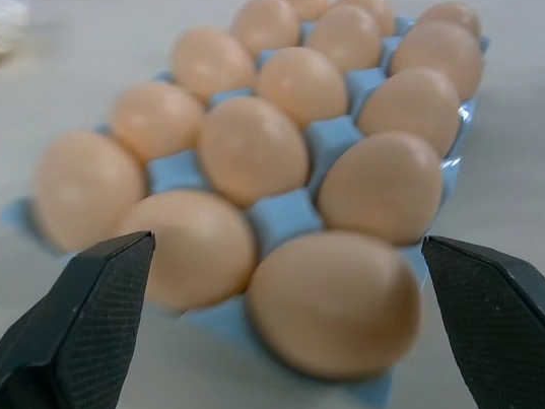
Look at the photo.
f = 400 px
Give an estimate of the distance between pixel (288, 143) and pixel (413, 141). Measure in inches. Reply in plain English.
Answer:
It's about 1.7 in.
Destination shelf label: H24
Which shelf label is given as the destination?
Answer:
The destination shelf label is H24.
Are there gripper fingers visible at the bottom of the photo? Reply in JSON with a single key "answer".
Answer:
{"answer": "yes"}
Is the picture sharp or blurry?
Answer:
The picture is rather blurry, especially toward the left side and the front.
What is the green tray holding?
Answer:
Eggs, but the tray is blue.
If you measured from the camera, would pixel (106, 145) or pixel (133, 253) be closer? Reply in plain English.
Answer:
Pixel (133, 253) is nearer the lens.
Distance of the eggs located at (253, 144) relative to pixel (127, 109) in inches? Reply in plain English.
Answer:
Roughly 2.1 in in a straight line.
